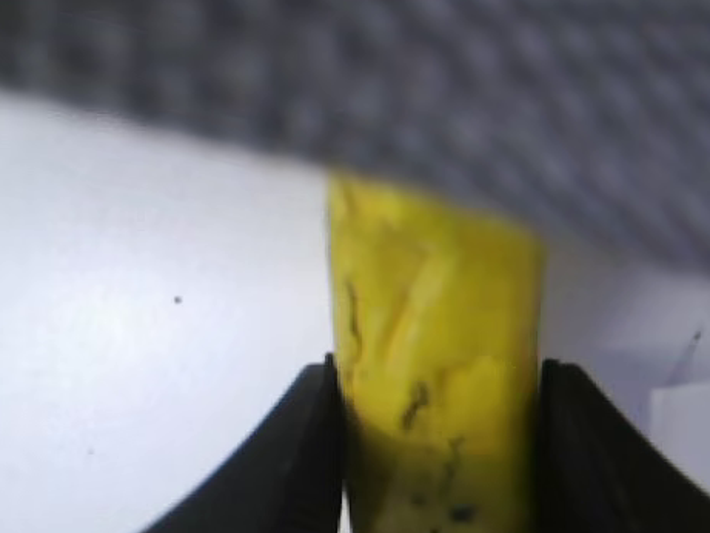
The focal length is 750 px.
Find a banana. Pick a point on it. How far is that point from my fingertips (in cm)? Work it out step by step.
Where the fingertips would meet: pixel (437, 411), depth ≈ 12.1 cm
Banana: pixel (436, 282), depth ≈ 9.4 cm
Ahead = object depth − fingertip depth = 9.4 − 12.1 = -2.7 cm
Right of the fingertips ≈ 0.0 cm
Down from the fingertips ≈ -2.2 cm
Straight-line distance = √(ahead² + right² + down²) = √((-2.7)² + 0.0² + (-2.2)²) = 3.5 cm
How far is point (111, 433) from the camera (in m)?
0.156
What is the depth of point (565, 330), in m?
0.146
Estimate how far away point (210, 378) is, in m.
0.151
